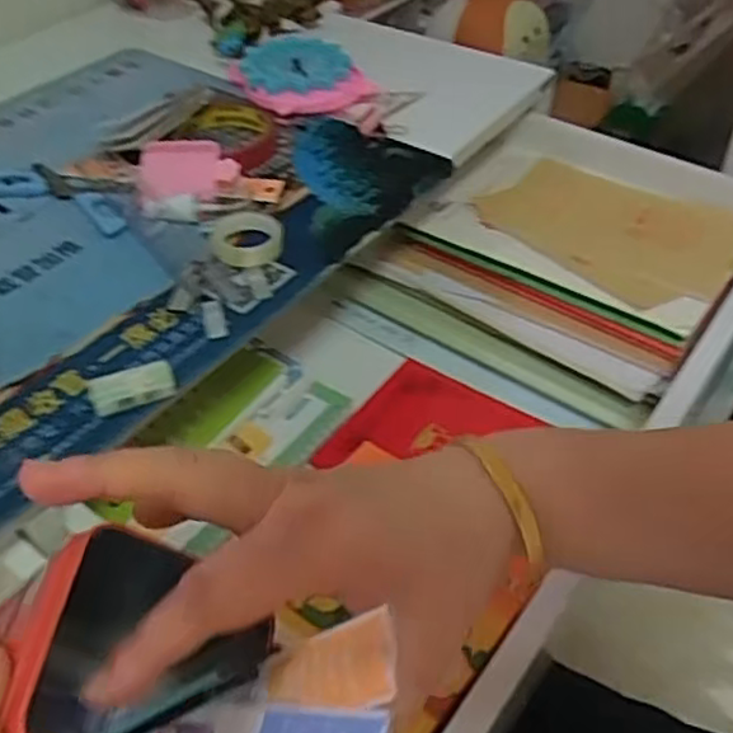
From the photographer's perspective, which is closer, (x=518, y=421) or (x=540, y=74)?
(x=518, y=421)

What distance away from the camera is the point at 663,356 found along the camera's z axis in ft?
1.919

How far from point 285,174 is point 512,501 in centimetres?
39.5

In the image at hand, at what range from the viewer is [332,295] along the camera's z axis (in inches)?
27.26

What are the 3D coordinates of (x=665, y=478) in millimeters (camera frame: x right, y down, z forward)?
(113, 42, 309)

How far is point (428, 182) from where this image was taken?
24.28 inches

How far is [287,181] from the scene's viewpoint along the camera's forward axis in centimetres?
60.5

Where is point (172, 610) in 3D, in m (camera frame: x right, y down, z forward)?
(-0.057, 0.071, 0.233)

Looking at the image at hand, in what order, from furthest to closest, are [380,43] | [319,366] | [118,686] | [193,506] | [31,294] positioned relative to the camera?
[380,43] > [319,366] > [31,294] > [193,506] > [118,686]

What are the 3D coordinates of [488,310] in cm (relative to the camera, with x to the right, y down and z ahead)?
(9.7, -4.5, 63.8)

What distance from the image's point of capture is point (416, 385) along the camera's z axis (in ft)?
2.053

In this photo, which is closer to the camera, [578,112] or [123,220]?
[123,220]

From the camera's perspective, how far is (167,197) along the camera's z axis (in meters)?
0.578

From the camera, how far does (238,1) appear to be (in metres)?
0.815

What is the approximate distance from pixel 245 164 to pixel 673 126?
2.433ft

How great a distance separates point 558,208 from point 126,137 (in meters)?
0.365

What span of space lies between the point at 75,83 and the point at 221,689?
0.644 metres

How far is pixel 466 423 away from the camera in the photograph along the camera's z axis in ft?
1.969

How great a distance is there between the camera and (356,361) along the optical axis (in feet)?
2.225

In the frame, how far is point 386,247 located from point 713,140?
70.8 centimetres

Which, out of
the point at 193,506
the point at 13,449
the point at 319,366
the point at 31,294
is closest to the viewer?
the point at 193,506

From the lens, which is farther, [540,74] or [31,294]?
[540,74]

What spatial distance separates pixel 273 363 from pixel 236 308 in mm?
114
